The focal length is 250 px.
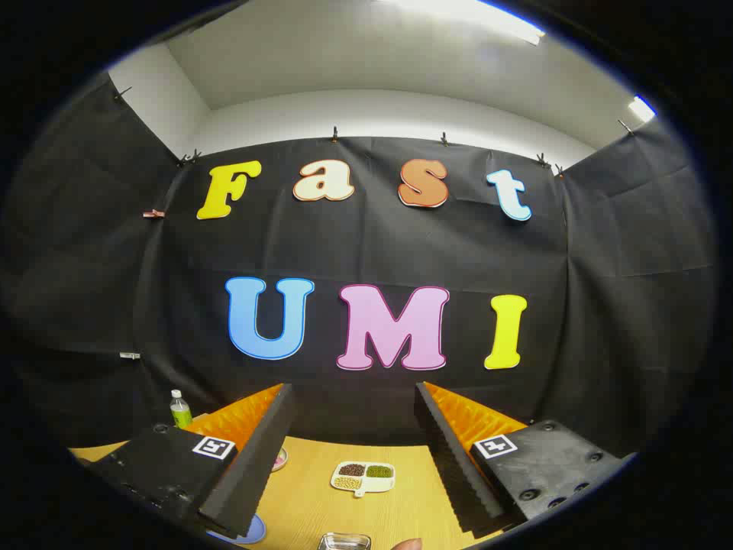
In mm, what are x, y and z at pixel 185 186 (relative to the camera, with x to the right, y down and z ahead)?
(-816, -474, 850)

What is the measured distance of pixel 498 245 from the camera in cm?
75.6

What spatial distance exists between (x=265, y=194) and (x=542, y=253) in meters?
1.035

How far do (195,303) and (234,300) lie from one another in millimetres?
187

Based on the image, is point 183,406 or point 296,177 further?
point 296,177

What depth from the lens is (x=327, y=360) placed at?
0.730m

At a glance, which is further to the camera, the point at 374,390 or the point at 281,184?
the point at 281,184

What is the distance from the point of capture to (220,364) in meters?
0.745

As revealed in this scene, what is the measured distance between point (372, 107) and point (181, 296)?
1.241 metres

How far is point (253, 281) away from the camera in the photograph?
774 mm

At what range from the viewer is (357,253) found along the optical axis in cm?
77.0

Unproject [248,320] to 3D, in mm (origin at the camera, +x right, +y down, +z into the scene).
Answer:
(-394, 172, 760)

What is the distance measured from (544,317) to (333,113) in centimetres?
128.9

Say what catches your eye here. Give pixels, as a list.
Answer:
- wooden table (322, 496)

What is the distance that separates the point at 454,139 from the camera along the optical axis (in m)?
0.846

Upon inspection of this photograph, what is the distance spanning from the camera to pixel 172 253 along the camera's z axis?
809 millimetres

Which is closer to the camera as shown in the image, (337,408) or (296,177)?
(337,408)

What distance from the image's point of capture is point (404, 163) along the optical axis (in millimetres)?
806
